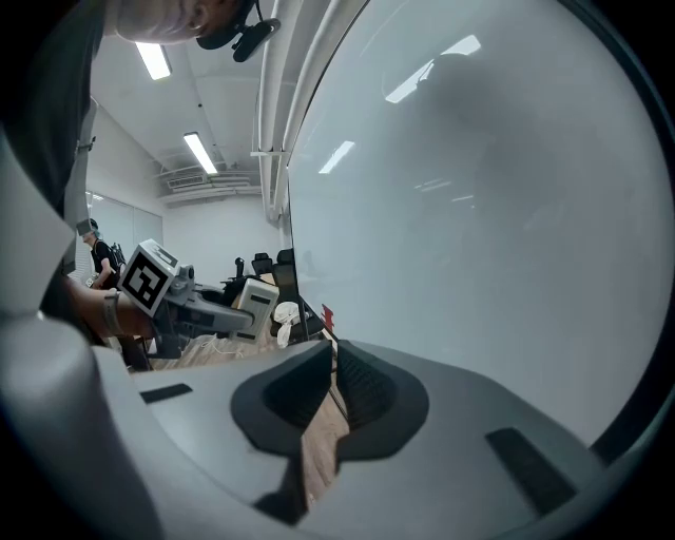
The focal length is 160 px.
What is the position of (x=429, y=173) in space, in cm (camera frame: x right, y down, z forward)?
(10.5, -10.6, 15.4)

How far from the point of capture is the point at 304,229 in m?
0.71

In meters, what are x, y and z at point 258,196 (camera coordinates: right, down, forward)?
(-1.905, -1.648, 3.435)

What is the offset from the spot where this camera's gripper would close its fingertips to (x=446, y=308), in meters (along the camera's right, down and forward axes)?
(0.132, -0.003, 0.053)

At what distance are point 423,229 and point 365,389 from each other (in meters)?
0.18

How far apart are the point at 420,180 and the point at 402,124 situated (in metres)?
0.09

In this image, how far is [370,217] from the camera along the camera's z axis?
0.27 metres

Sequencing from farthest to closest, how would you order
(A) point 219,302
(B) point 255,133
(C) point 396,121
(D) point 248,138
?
(D) point 248,138 > (B) point 255,133 > (A) point 219,302 > (C) point 396,121

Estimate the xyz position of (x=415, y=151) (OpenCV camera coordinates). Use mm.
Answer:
(96, -143, 163)

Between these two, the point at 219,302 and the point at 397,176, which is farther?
the point at 219,302

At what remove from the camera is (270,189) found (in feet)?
6.49

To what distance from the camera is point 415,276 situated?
0.20 metres

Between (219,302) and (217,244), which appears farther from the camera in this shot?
(217,244)

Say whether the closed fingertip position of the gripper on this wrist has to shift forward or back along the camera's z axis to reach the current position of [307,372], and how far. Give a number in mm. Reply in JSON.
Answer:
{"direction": "back", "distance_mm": 29}

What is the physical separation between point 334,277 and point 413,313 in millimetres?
272

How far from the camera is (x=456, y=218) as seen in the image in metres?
0.14

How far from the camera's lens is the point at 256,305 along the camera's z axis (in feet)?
0.73

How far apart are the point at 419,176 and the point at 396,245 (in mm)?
98

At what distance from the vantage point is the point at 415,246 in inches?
7.60

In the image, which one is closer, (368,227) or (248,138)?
(368,227)

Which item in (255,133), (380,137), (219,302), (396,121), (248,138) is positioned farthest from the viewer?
(248,138)

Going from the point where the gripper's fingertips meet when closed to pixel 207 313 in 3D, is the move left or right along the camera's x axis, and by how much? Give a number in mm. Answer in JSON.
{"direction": "left", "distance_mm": 166}

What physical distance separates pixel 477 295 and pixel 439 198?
109 mm

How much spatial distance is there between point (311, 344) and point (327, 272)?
1.326ft

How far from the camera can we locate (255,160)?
2.77 meters

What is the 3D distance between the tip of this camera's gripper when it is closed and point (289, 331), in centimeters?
140.8

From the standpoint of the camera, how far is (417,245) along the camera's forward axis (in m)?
0.19
